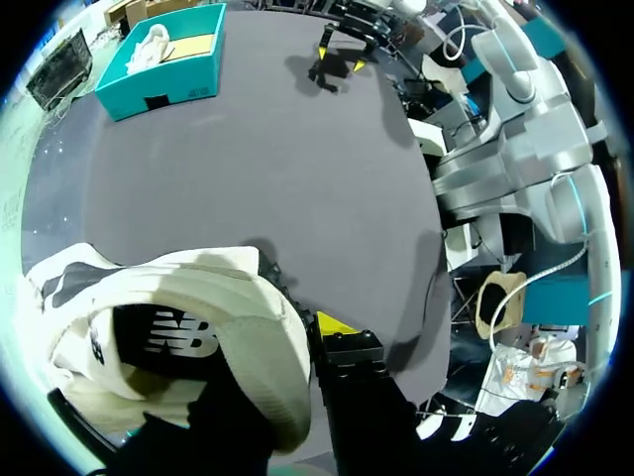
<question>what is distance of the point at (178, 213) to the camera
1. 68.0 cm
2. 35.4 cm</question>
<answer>2</answer>
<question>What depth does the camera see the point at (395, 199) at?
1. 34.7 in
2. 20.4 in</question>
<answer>2</answer>
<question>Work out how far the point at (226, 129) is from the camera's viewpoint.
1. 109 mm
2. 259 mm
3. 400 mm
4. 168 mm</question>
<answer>3</answer>
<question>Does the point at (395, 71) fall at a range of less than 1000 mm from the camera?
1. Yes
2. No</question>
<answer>2</answer>
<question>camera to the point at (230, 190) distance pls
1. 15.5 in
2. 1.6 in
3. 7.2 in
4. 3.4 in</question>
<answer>1</answer>
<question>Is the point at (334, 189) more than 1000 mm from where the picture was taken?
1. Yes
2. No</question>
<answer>2</answer>
